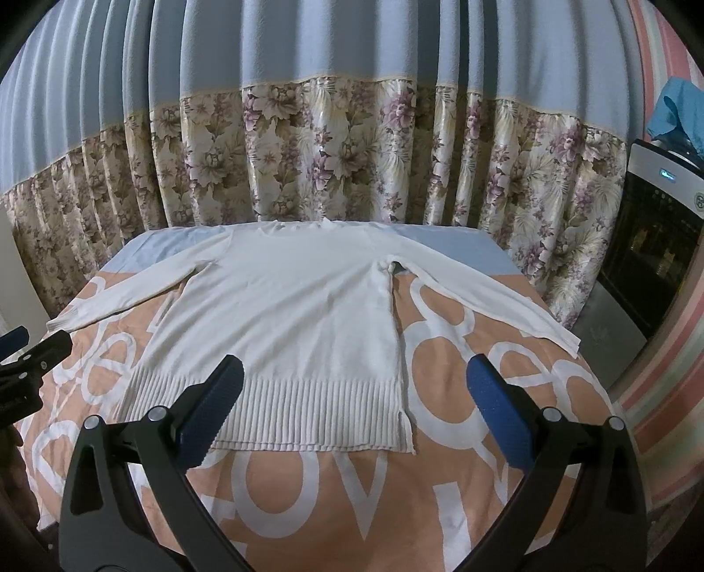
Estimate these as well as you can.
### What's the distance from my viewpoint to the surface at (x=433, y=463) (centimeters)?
22.2 centimeters

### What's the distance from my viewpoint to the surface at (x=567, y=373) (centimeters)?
29.4 centimeters

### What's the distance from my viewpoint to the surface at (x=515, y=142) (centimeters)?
64.3 centimeters

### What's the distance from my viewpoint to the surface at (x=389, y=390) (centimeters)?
29.7 centimeters

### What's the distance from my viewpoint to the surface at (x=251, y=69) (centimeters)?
59.1 centimeters

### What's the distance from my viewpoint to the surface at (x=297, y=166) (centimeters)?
85.1 centimeters

